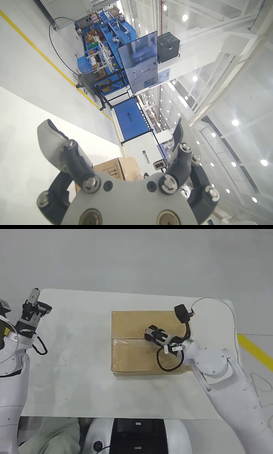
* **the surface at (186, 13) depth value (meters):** 3.58
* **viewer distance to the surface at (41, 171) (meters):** 0.23
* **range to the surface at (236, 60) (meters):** 3.50
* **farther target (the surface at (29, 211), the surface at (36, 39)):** surface at (36, 39)
